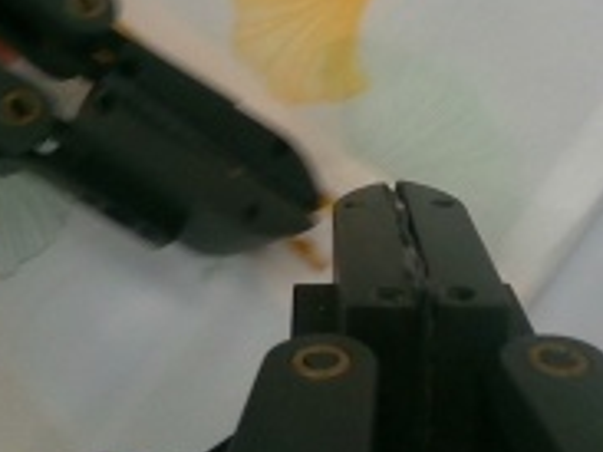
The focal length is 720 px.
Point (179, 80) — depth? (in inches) I'd say 4.5in.
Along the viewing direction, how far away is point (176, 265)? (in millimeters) Around 139mm.
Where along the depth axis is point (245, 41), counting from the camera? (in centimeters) Around 14.9cm.
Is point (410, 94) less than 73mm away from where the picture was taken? Nope
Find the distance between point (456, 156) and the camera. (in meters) It's 0.130m away.
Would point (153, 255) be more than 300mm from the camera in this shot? Nope
